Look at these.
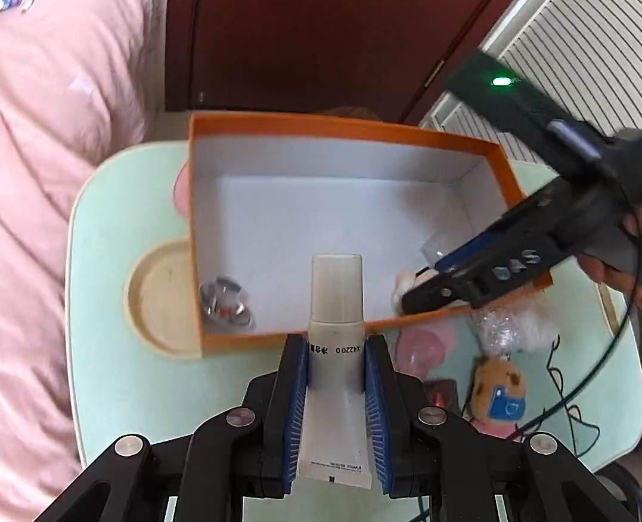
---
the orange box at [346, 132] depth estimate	23.0 centimeters
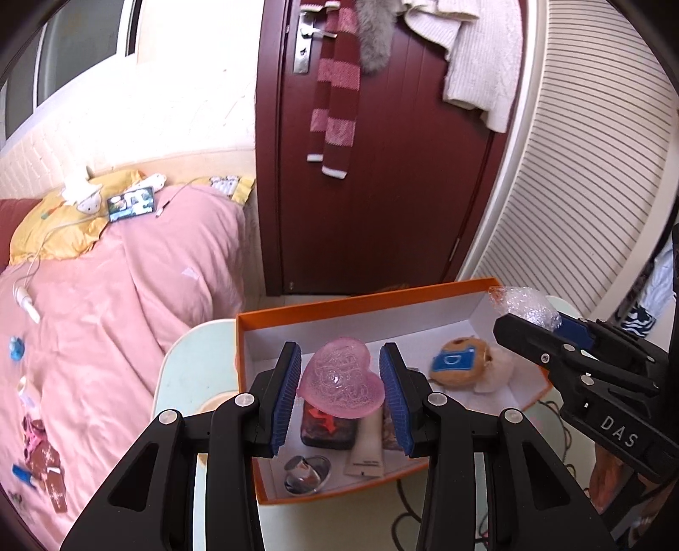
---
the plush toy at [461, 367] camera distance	18.7 centimeters
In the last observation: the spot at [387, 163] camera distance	72.3 centimeters
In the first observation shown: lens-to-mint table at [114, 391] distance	18.4 centimeters
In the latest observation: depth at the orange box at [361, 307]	19.8 centimeters
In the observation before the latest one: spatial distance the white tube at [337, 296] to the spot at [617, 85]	79.2 centimeters
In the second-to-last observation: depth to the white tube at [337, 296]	11.1 centimeters
